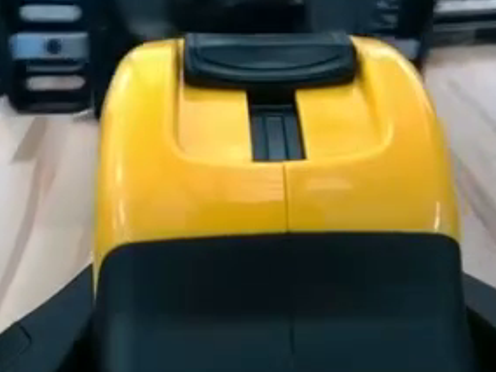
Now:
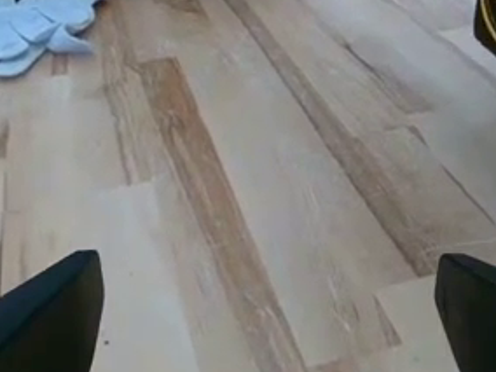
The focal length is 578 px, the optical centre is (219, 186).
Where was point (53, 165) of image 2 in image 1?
hidden
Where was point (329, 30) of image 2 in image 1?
[490, 121]
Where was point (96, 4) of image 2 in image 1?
hidden
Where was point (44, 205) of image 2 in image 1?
hidden
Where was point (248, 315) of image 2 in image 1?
out of view
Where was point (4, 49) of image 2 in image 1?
hidden
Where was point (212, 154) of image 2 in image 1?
hidden
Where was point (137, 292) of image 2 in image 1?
out of view
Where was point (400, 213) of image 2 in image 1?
out of view
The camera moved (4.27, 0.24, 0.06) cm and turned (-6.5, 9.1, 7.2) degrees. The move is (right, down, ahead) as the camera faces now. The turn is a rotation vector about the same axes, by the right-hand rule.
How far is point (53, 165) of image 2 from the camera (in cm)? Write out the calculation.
Match in image 1: hidden, so can't triangulate
Depth by eye ≈ 37.3 cm
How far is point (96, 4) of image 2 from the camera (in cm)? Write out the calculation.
Match in image 1: hidden, so can't triangulate
Depth by eye ≈ 58.4 cm
